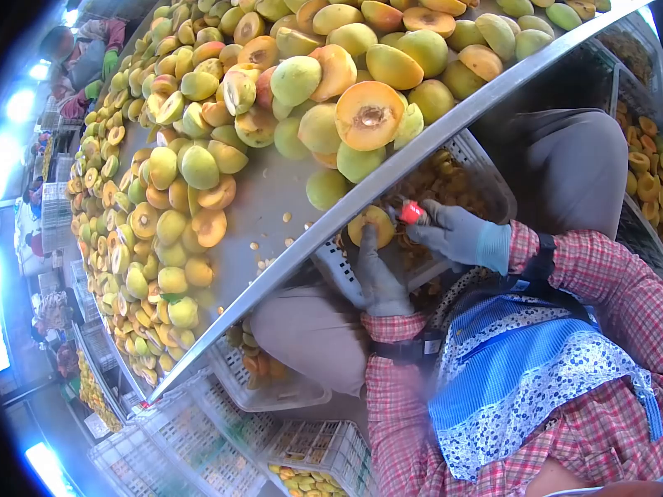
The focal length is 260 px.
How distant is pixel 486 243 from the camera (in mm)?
245

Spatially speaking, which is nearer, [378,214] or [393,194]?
[378,214]

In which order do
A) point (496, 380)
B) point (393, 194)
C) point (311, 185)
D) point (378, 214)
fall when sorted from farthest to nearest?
point (393, 194) > point (378, 214) > point (311, 185) > point (496, 380)

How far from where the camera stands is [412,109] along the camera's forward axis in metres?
0.21

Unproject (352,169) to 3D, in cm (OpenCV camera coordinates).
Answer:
(2.0, -8.0, 25.0)

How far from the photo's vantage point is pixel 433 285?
2.117 feet

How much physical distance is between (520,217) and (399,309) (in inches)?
10.22

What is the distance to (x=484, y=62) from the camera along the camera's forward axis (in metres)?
0.18

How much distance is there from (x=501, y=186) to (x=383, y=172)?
25.3 centimetres

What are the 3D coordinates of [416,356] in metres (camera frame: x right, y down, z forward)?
(0.118, 0.154, 0.326)

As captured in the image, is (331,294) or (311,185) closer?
(311,185)

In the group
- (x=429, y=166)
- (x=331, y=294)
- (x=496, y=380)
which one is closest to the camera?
(x=496, y=380)

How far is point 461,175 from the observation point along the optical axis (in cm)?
45.2

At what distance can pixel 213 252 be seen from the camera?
388 millimetres

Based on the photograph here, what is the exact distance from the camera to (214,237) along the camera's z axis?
0.34 meters

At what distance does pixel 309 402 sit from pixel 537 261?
1.784 ft

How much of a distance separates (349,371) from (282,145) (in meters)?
0.32

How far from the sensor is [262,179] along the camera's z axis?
338mm

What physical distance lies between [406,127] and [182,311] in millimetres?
436

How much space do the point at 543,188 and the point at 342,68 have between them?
1.008ft

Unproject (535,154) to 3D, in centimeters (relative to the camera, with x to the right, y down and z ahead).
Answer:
(29.1, -14.1, 26.4)

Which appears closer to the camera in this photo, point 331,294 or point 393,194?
point 331,294

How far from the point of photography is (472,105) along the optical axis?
0.630ft
